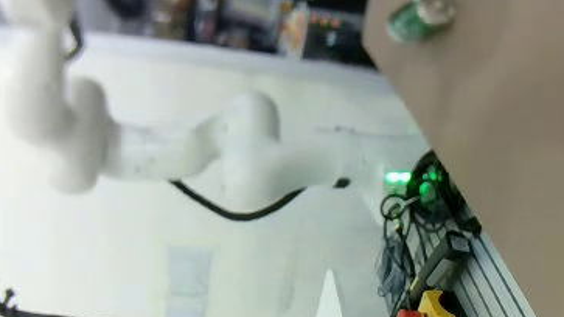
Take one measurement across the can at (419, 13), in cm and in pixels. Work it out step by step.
Real span ≈ 5.4 cm
Opposite edges: (410, 1), (434, 34)
Span in the image = √((434 - 410)² + (34 - 1)²) = 41 px
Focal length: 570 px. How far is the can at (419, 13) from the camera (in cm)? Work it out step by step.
Depth = focal length × real span / span in the image = 570 × 5.4 / 41 = 75.1 cm
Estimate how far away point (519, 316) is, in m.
0.722
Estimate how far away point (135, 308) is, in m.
2.225
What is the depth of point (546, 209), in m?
0.450
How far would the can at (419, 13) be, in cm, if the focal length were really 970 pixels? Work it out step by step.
Depth = focal length × real span / span in the image = 970 × 5.4 / 41 = 127.8 cm
